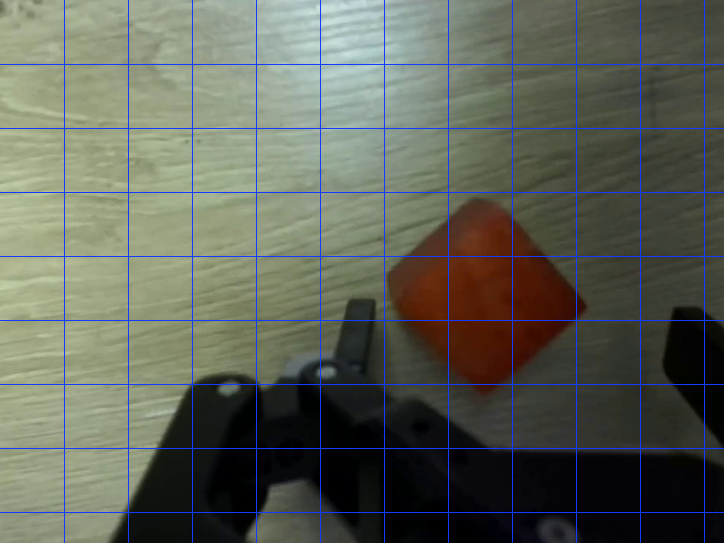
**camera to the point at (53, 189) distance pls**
18.3 centimeters

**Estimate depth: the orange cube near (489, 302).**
15.1 centimeters

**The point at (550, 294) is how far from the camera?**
15.0 centimeters

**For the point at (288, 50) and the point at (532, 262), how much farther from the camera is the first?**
2.4 centimeters

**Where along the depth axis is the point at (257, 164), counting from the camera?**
17.9 centimeters

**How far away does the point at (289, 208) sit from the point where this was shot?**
18.1 centimeters

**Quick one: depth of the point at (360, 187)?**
17.9 centimeters

